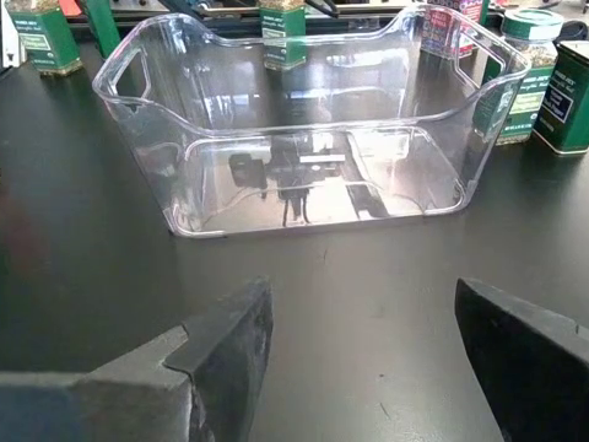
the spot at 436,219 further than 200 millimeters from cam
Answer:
yes
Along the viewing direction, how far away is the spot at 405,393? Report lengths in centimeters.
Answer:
I'd say 19.5 centimeters.
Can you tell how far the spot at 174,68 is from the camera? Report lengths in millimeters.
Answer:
Approximately 344 millimeters.
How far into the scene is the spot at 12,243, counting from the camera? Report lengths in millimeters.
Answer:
Maybe 307 millimeters.
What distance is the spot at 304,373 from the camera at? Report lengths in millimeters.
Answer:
I'd say 209 millimeters.
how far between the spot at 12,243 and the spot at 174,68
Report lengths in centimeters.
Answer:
Around 18.2 centimeters.
